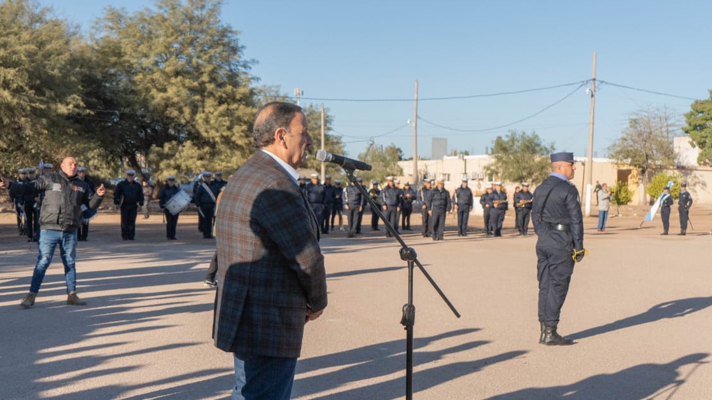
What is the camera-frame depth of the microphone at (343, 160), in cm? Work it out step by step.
Edges: (315, 153), (371, 170)
Real size across the view ~ 27.1 cm
Size in pixels = sqrt((371 - 315)**2 + (170 - 153)**2) = 59 px
Focal length ~ 800 px
Distance from the camera = focal length * real size / size in pixels = 800 * 27.1 / 59 = 367.5 cm
